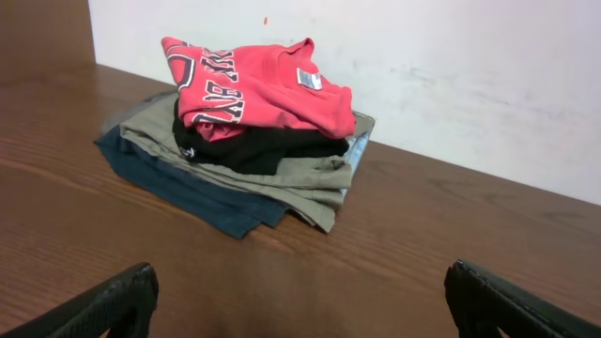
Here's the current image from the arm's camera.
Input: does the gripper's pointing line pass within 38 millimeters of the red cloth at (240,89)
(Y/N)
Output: N
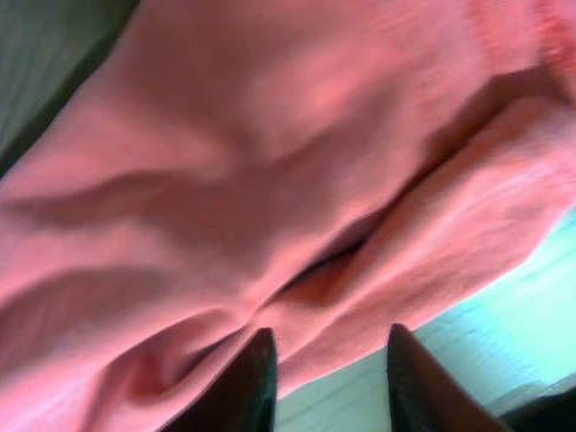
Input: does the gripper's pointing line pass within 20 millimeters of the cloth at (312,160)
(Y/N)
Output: N
